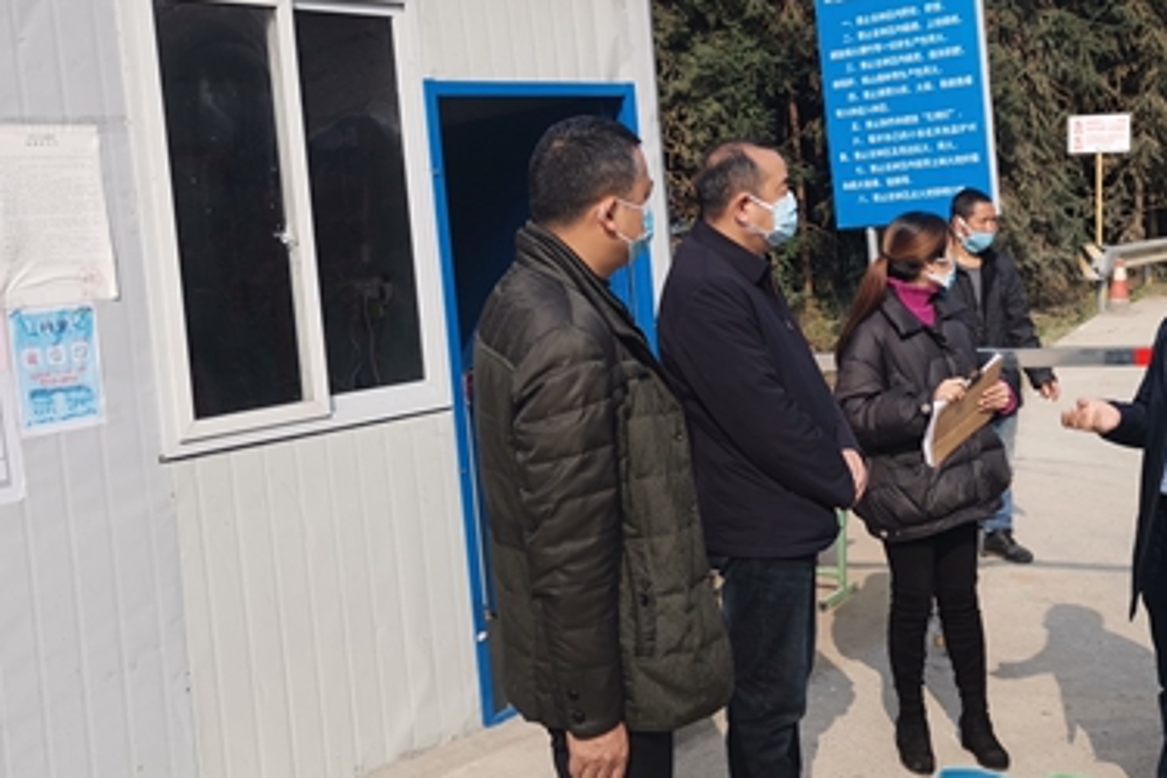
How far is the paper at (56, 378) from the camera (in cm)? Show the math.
Endpoints: (51, 308), (64, 431)
Physical size ≈ 30.6 cm
Size in the image = sqrt((64 - 51)^2 + (431 - 308)^2) = 124 px
Focal length ≈ 1500 px
Distance from the camera = focal length * physical size / size in the image = 1500 * 30.6 / 124 = 370.2 cm
